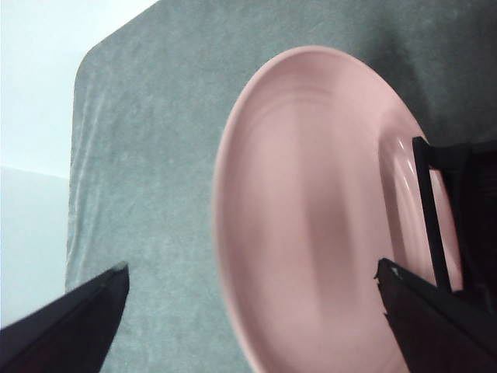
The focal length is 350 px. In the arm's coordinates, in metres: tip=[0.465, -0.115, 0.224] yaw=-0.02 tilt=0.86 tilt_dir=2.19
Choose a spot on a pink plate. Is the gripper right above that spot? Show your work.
Pink plate: pixel (316, 192)
Going straight down, the gripper lands at: (363, 281)
Error right in the image ≈ -0.012 m
Error up in the image ≈ 0.051 m
Image right, in the arm's axes = (cos(yaw), sin(yaw)) = (cos(-0.02), sin(-0.02)) = (1.000, -0.020)
Image up, in the arm's axes = (-sin(yaw), cos(yaw)) = (0.020, 1.000)
Move = error right × image right + error up × image up = -0.012 × (1.000, -0.020) + 0.051 × (0.020, 1.000) = (-0.011, 0.051) m
Target = tip + move = (0.465, -0.115) + (-0.011, 0.051) = (0.454, -0.064) m
Distance to move = √((-0.011)² + 0.051²) = 0.052 m
Lined up (within 0.02 m)? 0.052 ≥ 0.02, so no
